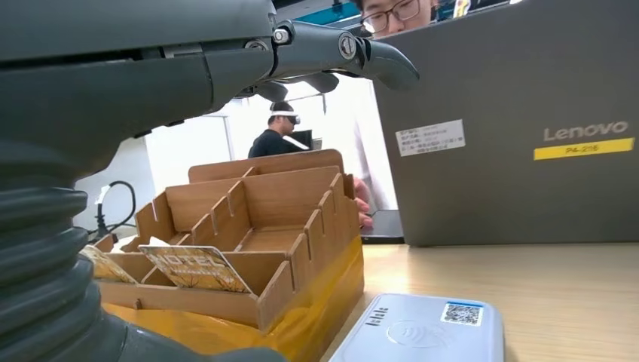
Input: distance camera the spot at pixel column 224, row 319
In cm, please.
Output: 16.7
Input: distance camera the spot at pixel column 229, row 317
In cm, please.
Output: 16.6
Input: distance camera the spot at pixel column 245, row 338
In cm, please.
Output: 15.7
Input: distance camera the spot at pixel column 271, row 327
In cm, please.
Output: 16.2
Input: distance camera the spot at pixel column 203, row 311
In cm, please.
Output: 17.4
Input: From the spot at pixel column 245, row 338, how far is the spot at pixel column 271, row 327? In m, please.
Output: 0.013
